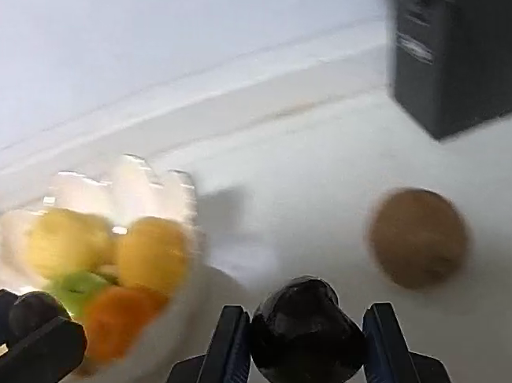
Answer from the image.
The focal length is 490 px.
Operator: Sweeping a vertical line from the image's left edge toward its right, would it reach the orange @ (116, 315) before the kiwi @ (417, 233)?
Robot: yes
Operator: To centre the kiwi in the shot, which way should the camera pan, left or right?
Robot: right
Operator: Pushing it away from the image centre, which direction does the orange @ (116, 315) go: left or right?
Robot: left
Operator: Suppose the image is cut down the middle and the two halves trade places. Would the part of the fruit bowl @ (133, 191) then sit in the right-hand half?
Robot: yes
